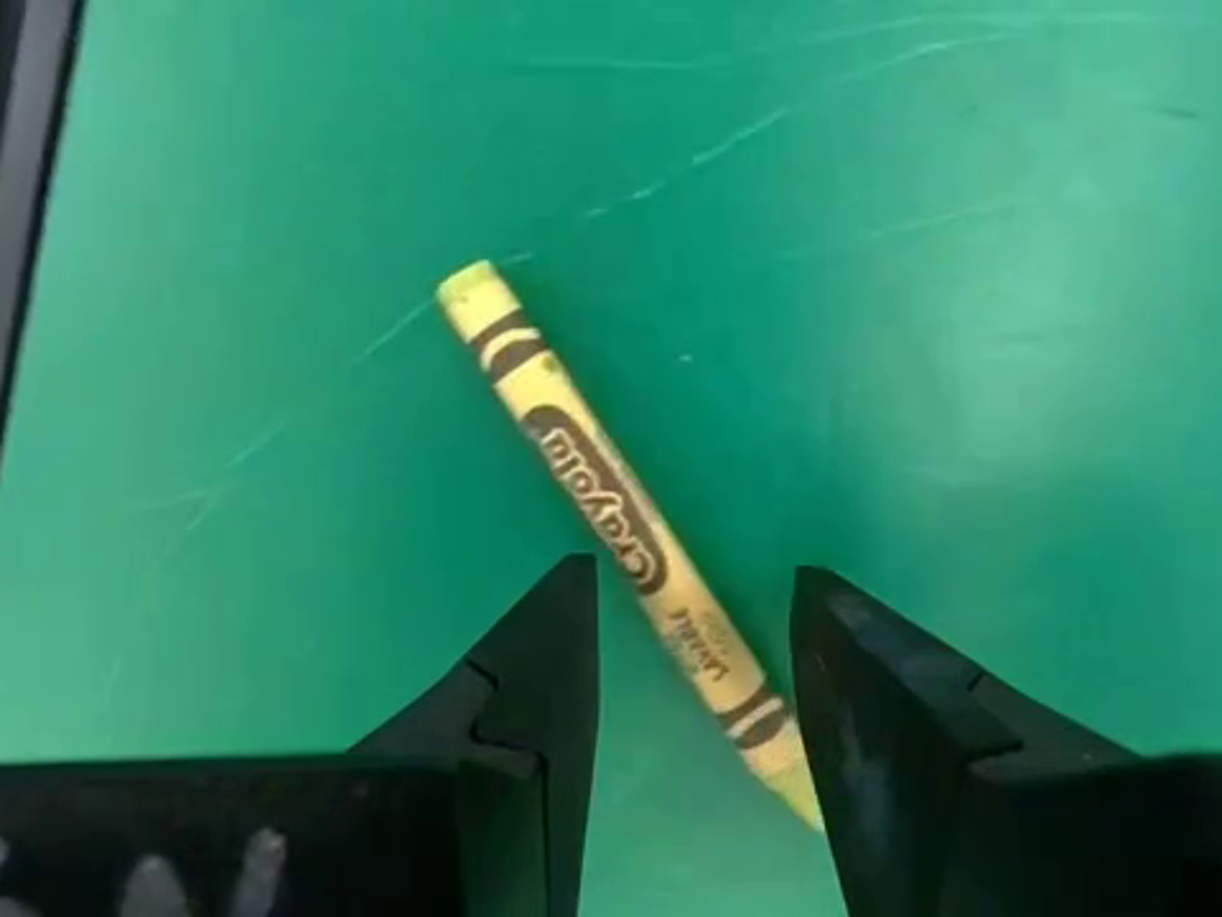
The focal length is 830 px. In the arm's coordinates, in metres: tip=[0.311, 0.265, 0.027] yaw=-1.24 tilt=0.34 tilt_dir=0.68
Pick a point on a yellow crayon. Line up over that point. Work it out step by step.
Yellow crayon: at (607, 513)
Where the gripper would land: (702, 598)
Gap right in the image ~ -0.013 m
Gap up in the image ~ 0.011 m
Image right, in the arm's axes = (cos(yaw), sin(yaw)) = (cos(-1.24), sin(-1.24)) = (0.325, -0.946)
Image up, in the arm's axes = (-sin(yaw), cos(yaw)) = (0.946, 0.325)
Move = gap right * image right + gap up * image up = -0.013 * (0.325, -0.946) + 0.011 * (0.946, 0.325) = (0.006, 0.016) m
Target = tip + move = (0.311, 0.265) + (0.006, 0.016) = (0.317, 0.281) m
Length of the move = sqrt(0.006**2 + 0.016**2) = 0.017 m
Lined up to begin with (within 0.02 m)? 0.017 < 0.02, so yes
